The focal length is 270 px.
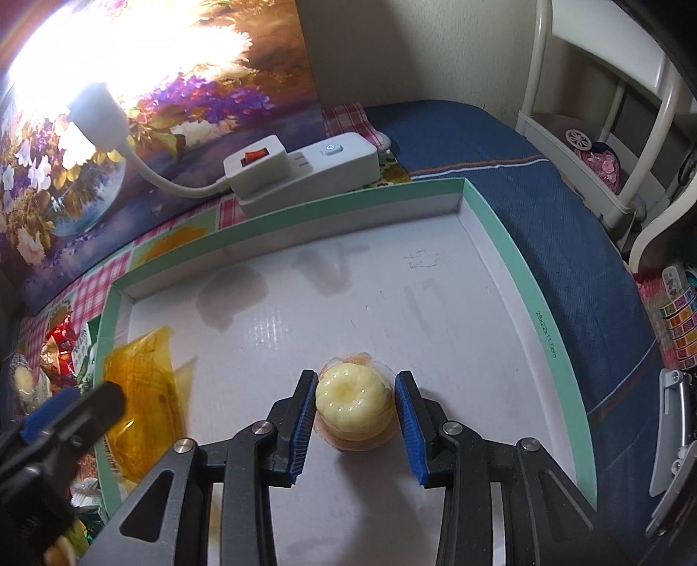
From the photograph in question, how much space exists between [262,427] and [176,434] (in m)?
0.098

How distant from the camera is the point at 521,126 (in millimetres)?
282

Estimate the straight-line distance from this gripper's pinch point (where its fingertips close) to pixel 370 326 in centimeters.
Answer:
3.4

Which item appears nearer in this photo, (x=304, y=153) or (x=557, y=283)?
(x=557, y=283)

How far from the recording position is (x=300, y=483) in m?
0.116

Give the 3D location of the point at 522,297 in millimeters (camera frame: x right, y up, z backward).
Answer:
(95, 5, -128)

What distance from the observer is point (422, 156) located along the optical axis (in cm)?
22.0

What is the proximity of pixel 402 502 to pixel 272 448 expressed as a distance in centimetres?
8.2

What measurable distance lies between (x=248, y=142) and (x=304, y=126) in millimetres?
52

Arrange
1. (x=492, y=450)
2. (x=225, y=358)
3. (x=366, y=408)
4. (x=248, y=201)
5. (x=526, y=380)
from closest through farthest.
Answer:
(x=492, y=450) < (x=366, y=408) < (x=526, y=380) < (x=225, y=358) < (x=248, y=201)

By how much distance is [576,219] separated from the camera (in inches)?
6.82

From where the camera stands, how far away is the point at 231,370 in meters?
0.146

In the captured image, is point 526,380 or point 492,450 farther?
point 526,380

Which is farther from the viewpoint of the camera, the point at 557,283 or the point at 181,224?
the point at 181,224

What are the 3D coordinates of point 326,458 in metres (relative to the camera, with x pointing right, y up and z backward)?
(-0.014, -0.078, -0.121)

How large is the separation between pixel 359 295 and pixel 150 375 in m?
0.135

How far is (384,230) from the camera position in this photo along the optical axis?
0.178 meters

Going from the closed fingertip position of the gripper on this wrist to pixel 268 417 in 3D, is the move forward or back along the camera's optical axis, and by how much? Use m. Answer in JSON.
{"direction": "back", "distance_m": 0.043}

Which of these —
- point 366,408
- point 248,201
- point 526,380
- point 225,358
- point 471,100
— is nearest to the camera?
point 366,408

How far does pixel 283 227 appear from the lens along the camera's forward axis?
167mm

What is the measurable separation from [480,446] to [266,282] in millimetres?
152

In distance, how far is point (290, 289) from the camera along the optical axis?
6.53 inches

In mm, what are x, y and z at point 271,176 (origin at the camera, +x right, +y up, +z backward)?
(-58, 92, -168)

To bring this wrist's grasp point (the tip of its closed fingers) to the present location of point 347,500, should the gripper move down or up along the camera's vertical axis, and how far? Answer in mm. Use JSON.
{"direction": "down", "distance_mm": 63}

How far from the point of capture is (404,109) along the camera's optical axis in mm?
271

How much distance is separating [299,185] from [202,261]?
9.1 cm

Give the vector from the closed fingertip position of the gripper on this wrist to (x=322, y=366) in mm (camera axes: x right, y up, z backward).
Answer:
(-18, 4, -14)
